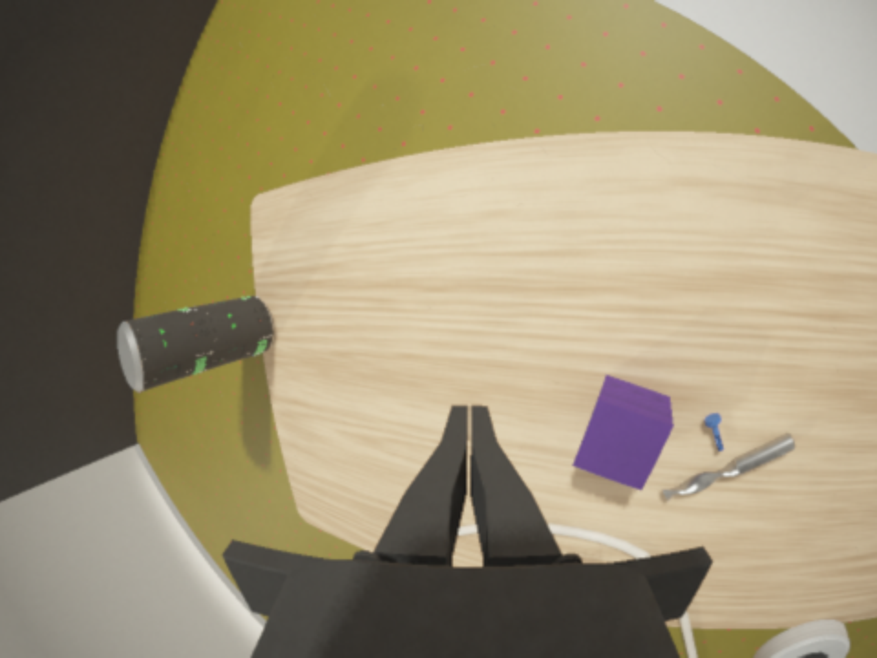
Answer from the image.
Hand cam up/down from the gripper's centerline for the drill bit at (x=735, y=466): down
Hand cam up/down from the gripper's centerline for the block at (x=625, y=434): down
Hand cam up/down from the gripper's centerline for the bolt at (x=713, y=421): down
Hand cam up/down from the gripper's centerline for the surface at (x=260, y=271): up
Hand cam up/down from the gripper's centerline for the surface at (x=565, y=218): up
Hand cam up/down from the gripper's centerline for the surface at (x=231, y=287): up
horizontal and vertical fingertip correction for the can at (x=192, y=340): left by 205 mm / up by 1 mm
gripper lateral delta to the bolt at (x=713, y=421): right by 128 mm
